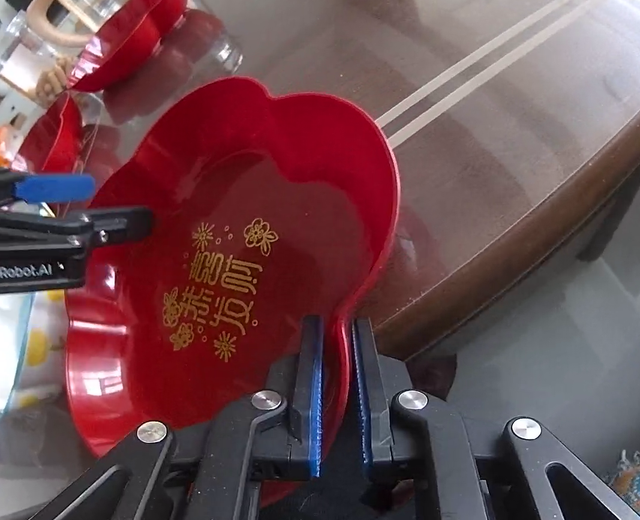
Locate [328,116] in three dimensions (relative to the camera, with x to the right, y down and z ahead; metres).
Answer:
(0.003, -0.053, 0.131)

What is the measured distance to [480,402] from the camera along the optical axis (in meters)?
0.53

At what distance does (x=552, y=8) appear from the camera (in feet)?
0.44

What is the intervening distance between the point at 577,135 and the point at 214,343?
17.7cm

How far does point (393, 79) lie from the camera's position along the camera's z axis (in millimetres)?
163

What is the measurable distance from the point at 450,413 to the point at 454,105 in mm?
128

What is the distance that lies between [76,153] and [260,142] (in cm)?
24.6

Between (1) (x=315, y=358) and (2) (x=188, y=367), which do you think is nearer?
(1) (x=315, y=358)

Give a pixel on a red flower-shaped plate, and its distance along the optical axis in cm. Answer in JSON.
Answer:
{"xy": [240, 267], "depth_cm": 16.2}

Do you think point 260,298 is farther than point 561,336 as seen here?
No

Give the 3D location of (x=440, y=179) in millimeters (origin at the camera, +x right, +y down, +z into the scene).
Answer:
(48, -32, 138)

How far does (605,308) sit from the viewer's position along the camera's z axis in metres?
0.48

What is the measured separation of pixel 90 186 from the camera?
211 mm

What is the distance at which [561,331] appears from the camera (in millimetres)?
507

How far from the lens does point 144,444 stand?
65 millimetres

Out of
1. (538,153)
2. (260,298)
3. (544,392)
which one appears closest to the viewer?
(538,153)

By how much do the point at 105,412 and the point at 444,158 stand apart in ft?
0.64

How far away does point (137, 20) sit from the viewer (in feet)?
1.16
